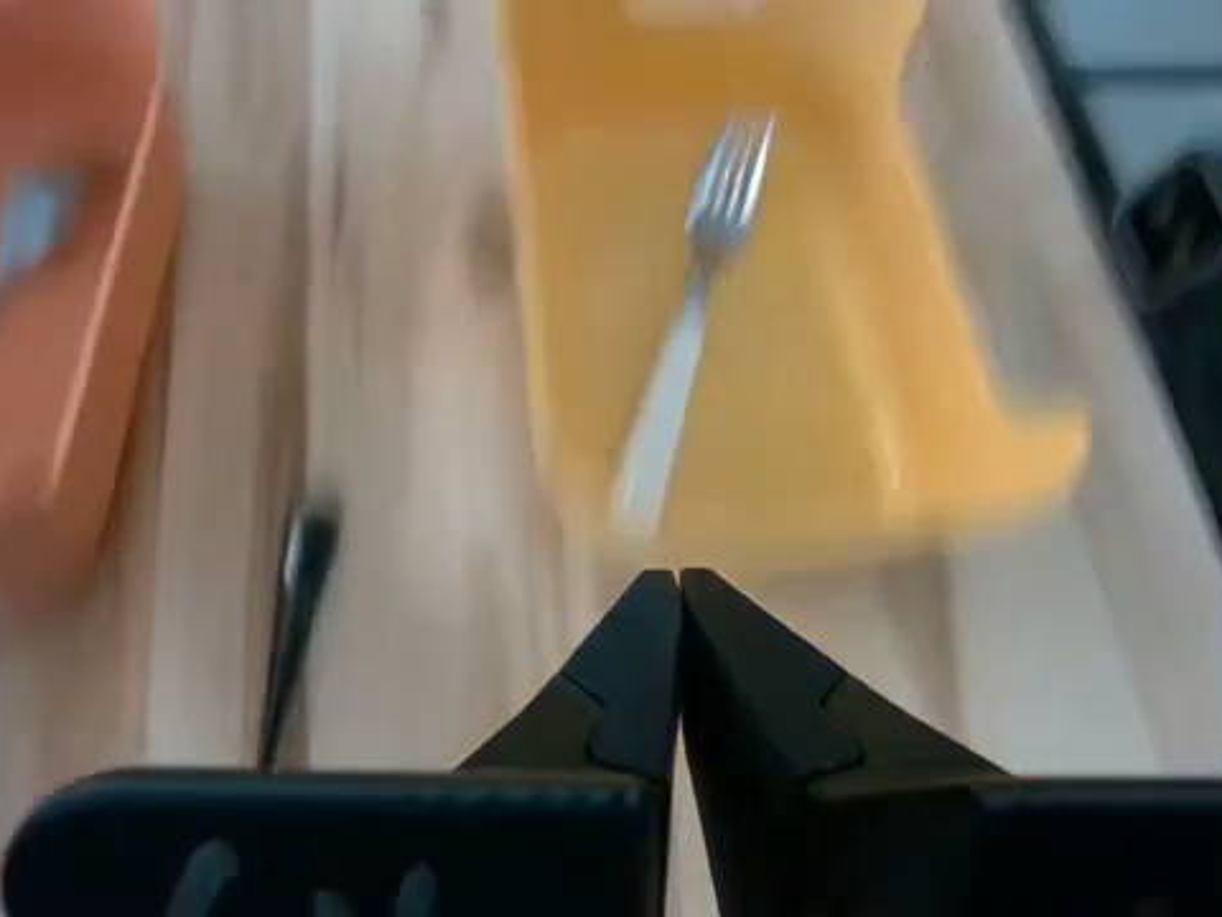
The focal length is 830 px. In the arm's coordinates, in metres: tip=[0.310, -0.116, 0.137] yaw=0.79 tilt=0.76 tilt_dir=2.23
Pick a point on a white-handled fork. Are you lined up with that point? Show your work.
White-handled fork: pixel (737, 166)
Where the gripper would land if lowered vertically: (587, 724)
Error right in the image ≈ 0.052 m
Error up in the image ≈ 0.195 m
Image right, in the arm's axes = (cos(yaw), sin(yaw)) = (cos(0.79), sin(0.79)) = (0.704, 0.710)
Image up, in the arm's axes = (-sin(yaw), cos(yaw)) = (-0.710, 0.704)
Move = error right * image right + error up * image up = 0.052 * (0.704, 0.710) + 0.195 * (-0.710, 0.704) = (-0.102, 0.174) m
Target = tip + move = (0.310, -0.116) + (-0.102, 0.174) = (0.208, 0.058) m
Length of the move = sqrt((-0.102)^2 + 0.174^2) = 0.202 m
Lined up (within 0.02 m)? 0.202 >= 0.02, so no
